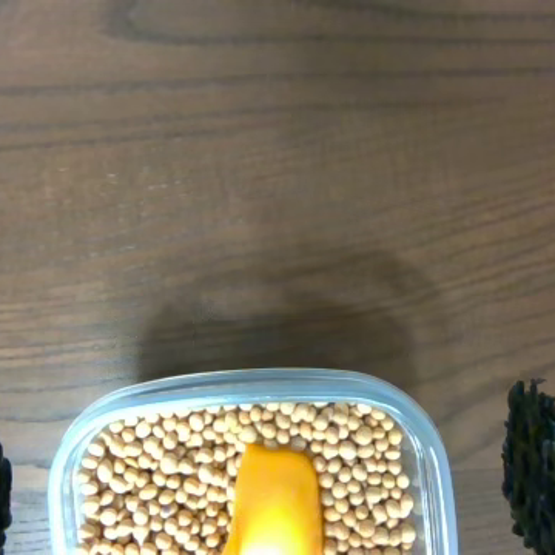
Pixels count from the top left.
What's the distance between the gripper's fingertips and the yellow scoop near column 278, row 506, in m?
roughly 0.110 meters
